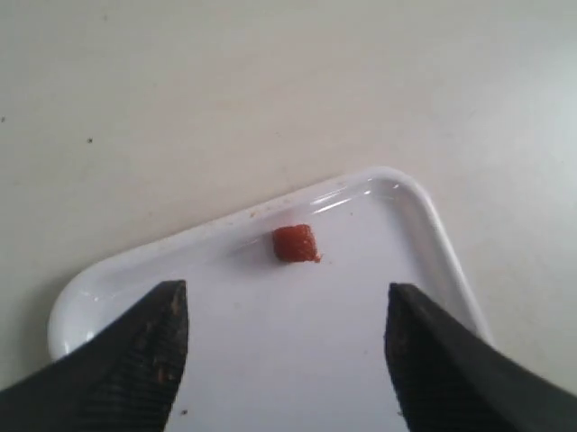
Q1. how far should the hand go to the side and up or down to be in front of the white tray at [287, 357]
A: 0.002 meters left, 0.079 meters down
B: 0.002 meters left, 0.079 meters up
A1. A

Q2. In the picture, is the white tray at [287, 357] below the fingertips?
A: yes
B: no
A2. A

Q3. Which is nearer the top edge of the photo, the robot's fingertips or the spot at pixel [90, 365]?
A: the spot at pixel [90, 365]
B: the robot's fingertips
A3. B

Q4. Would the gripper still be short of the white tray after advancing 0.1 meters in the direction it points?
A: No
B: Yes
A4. A

